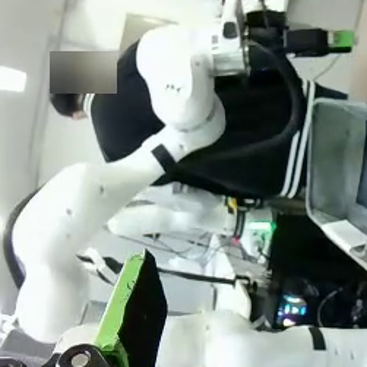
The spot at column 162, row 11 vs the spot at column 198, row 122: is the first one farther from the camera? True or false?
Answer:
True.
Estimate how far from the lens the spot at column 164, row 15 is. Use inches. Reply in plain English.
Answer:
It's roughly 230.5 inches from the lens.
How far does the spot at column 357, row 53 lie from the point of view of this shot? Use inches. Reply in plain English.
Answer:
Its depth is about 41.8 inches.
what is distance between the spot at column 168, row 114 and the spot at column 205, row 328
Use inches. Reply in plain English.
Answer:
Straight line: 15.1 inches.
